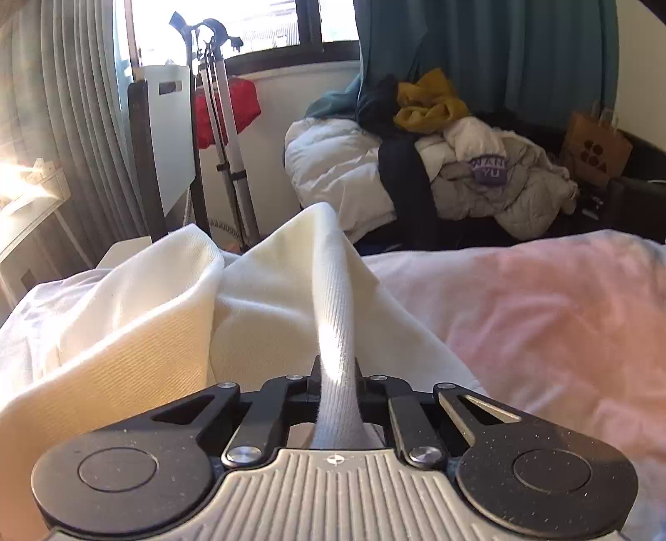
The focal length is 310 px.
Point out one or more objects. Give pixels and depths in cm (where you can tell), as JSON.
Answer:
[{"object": "brown paper bag", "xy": [595, 146]}, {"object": "cream garment", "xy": [267, 291]}, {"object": "white duvet", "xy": [333, 162], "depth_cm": 73.8}]

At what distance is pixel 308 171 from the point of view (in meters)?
0.733

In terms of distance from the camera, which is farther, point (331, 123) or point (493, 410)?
point (331, 123)

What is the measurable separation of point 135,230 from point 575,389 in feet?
5.337

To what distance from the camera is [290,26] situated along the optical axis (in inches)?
37.73

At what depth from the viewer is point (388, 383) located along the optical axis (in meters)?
0.101

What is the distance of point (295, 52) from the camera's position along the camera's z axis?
987 mm

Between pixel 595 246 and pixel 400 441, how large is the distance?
1.154 ft

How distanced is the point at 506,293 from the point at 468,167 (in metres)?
0.595

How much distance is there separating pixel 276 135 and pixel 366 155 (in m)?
0.541

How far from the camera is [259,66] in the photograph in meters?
0.995

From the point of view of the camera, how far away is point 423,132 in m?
0.733

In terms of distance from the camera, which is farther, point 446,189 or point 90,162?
point 90,162

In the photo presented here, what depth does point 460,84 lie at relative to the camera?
954 millimetres

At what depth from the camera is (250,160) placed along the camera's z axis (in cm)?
114.5

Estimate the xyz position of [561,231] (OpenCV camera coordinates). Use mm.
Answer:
(663, -172, 722)

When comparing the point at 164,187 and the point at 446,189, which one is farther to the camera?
the point at 446,189

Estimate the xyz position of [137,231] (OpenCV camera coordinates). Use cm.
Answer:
(-96.5, -28.5, 126.5)
